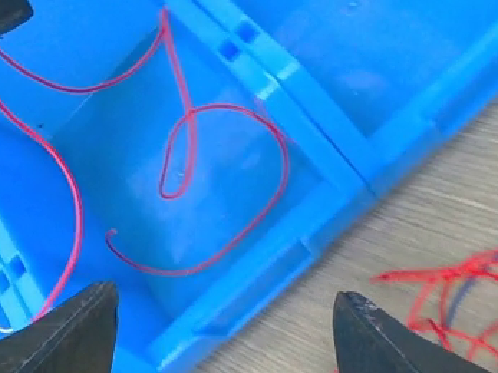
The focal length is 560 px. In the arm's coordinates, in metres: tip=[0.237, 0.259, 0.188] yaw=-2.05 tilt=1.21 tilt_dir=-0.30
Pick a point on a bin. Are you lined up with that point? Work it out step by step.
Bin: pixel (418, 9)
Spot straight below the gripper: (367, 358)
Offset right in the picture ≈ 0.047 m
Offset up in the picture ≈ 0.199 m
Picture right, in the arm's axes = (cos(yaw), sin(yaw)) = (cos(-2.05), sin(-2.05)) = (-0.461, -0.887)
Picture up, in the arm's axes = (-sin(yaw), cos(yaw)) = (0.887, -0.461)
Move = offset right × picture right + offset up × picture up = 0.047 × (-0.461, -0.887) + 0.199 × (0.887, -0.461) = (0.155, -0.133) m
Target = tip + move = (0.237, 0.259) + (0.155, -0.133) = (0.392, 0.126) m
Distance to move = √(0.155² + (-0.133)²) = 0.204 m
Lined up (within 0.02 m)? 0.204 ≥ 0.02, so no
